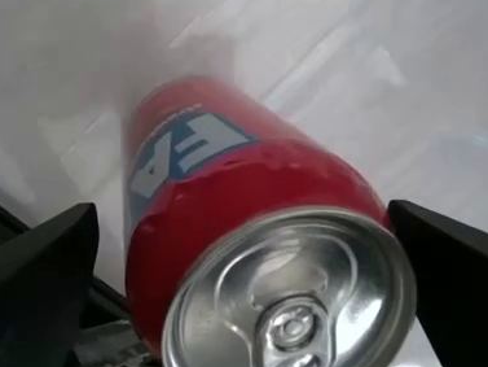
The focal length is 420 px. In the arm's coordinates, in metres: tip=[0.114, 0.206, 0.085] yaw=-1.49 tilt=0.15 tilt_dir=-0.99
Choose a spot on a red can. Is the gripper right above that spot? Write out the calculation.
Red can: pixel (187, 206)
Spot straight below the gripper: (241, 229)
Error right in the picture ~ -0.014 m
Error up in the picture ~ 0.009 m
Picture right, in the arm's axes = (cos(yaw), sin(yaw)) = (cos(-1.49), sin(-1.49)) = (0.081, -0.997)
Picture up, in the arm's axes = (-sin(yaw), cos(yaw)) = (0.997, 0.081)
Move = error right * picture right + error up * picture up = -0.014 * (0.081, -0.997) + 0.009 * (0.997, 0.081) = (0.008, 0.015) m
New position = tip + move = (0.114, 0.206) + (0.008, 0.015) = (0.122, 0.221) m
Distance to move = sqrt(0.008**2 + 0.015**2) = 0.017 m
Lined up (within 0.02 m)? 0.017 < 0.02, so yes
